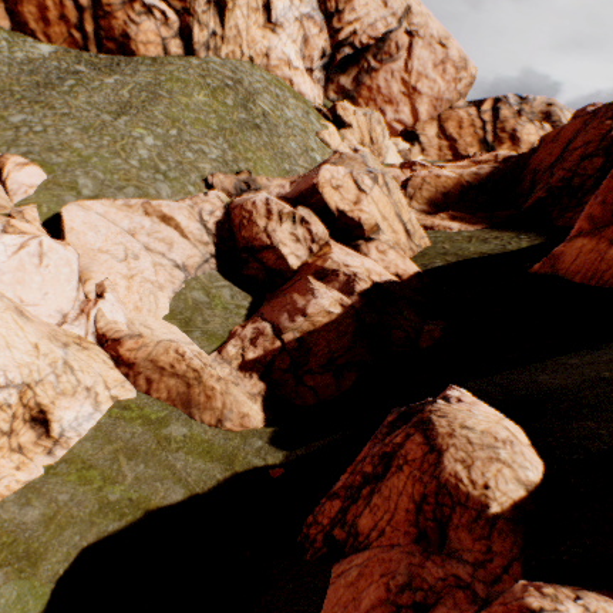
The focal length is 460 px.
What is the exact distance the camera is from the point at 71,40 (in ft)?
131

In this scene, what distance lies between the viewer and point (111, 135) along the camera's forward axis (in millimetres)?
31011

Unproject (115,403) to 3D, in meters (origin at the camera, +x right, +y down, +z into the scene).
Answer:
(-7.48, 3.80, 16.75)

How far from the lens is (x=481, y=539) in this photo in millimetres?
7599

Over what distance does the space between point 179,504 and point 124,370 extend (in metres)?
6.34

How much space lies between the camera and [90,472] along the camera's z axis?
553 inches

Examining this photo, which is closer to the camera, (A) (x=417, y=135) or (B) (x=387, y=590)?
(B) (x=387, y=590)

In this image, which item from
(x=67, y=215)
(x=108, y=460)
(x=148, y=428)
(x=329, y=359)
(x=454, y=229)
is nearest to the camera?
(x=108, y=460)

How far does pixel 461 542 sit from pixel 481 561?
1.47 feet

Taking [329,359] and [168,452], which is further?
[329,359]

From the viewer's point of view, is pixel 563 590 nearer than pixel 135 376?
Yes

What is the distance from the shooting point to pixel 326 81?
65.2 metres

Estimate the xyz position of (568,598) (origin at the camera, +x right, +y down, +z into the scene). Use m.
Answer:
(3.10, 3.53, 5.74)

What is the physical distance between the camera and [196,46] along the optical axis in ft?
148

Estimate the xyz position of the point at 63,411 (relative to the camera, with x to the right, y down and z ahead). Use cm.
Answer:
(-850, 368, 1471)

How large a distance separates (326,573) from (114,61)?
45.1 meters

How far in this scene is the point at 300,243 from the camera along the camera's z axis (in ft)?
86.7

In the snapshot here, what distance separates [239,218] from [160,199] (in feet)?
18.3

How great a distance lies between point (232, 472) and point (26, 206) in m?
17.9

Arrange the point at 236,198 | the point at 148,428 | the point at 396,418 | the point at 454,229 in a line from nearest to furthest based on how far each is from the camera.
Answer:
the point at 396,418
the point at 148,428
the point at 236,198
the point at 454,229

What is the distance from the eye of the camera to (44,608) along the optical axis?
417 inches

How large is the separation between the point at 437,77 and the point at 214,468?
68.8 meters

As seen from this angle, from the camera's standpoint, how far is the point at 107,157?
28929mm
